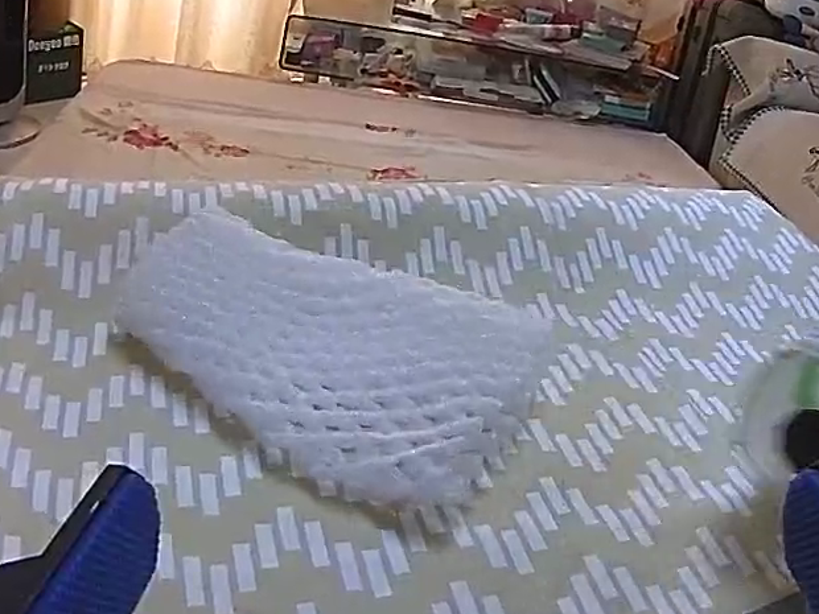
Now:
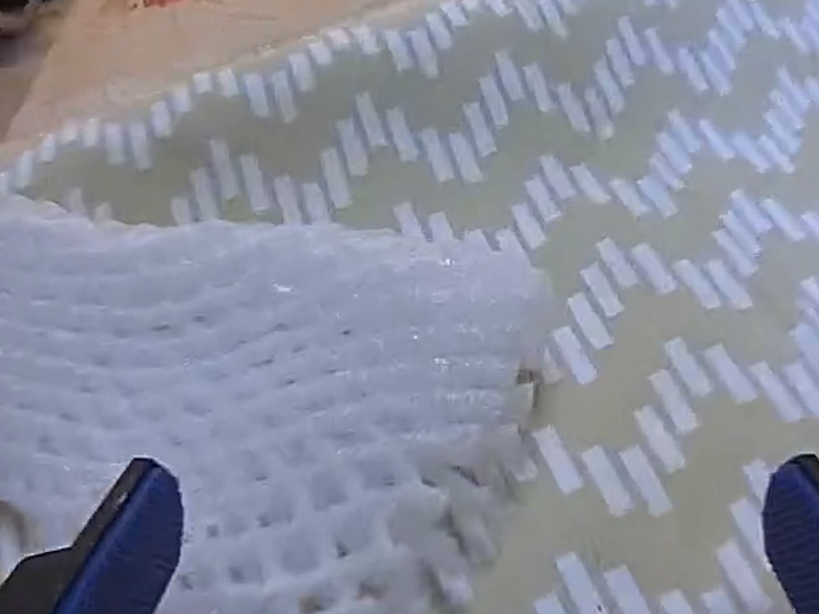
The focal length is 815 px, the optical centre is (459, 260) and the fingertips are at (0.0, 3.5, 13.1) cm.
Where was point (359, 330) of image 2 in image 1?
[447, 330]
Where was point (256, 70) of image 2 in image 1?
[374, 192]
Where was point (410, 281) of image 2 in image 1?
[481, 311]
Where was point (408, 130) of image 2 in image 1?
[461, 256]
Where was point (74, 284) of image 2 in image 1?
[255, 267]
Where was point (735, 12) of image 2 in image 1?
[670, 242]
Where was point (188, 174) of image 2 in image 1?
[323, 238]
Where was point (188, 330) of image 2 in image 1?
[327, 315]
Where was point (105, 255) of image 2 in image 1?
[280, 258]
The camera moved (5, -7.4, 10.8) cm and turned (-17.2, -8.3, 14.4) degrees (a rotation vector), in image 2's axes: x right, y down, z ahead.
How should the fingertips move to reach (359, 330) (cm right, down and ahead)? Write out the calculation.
In image 1: (447, 330)
Lens distortion: small
Corrected for the turn = (447, 330) rotated by (17.2, 8.3, -14.4) degrees = (553, 70)
Parallax in y = 70 − 330 = -260 px
Pixels from centre = 70 − 260 = -190 px
Depth = (focal length × move down − pixels from centre × move ahead) / parallax = (815 × (-7.4) − (-190) × 10.8) / (-260) = (-6031 − (-2052)) / (-260) = -3979 / (-260) = 15.3 cm
Right of the camera = (x − centre x) × depth / focal length = (359 − 459) × 15.3 / 815 = -1.9 cm
Down from the camera = (y − centre y) × depth / focal length = (330 − 260) × 15.3 / 815 = 1.3 cm
From the fingertips = (right, down, depth) − fingertips = (-1.9, 1.3, 15.3) − (0.0, 3.5, 13.1) = (-1.9, -2.2, 2.2) cm
Is that point where the fingertips would close? no
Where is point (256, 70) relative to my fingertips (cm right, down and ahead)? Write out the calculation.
In image 1: (374, 192)
Lens distortion: small
Corrected for the turn = (374, 192) rotated by (17.2, 8.3, -14.4) degrees = (443, -55)
Parallax in x = 443 − 256 = 187 px
Pixels from centre = 443 − 459 = -16 px
Depth = (focal length × move right − pixels from centre × move ahead) / parallax = (815 × 5 − (-16) × 10.8) / 187 = (4075 − (-172.8)) / 187 = 4247.8 / 187 = 22.7 cm
Right of the camera ≈ -5.9 cm
Down from the camera ≈ -5.5 cm
From the fingertips = (right, down, depth) − fingertips = (-5.9, -5.5, 22.7) − (0.0, 3.5, 13.1) = (-5.9, -9.0, 9.6) cm
Is that point where the fingertips would close? no
